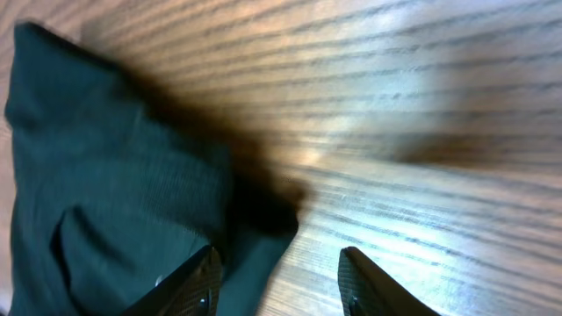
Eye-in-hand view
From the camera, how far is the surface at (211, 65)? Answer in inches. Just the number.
6
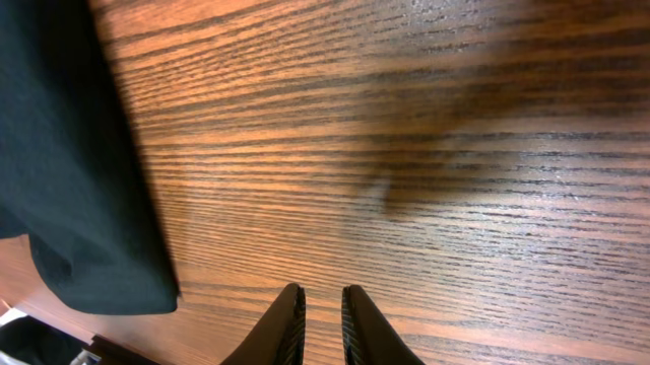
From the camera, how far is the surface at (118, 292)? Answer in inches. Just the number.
8
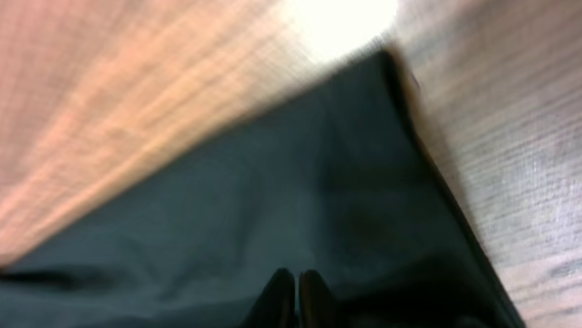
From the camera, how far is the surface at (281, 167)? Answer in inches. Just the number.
5
